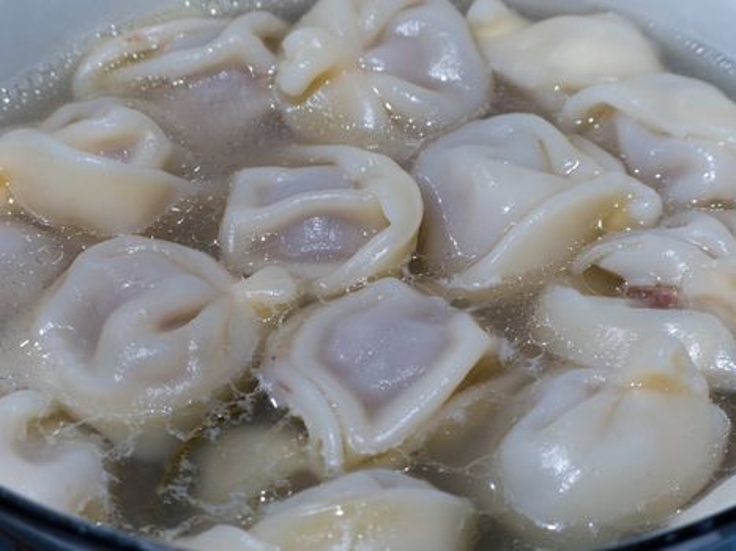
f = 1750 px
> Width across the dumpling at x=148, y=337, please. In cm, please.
4.3 cm
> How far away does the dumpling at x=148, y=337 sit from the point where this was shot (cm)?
26.9 cm
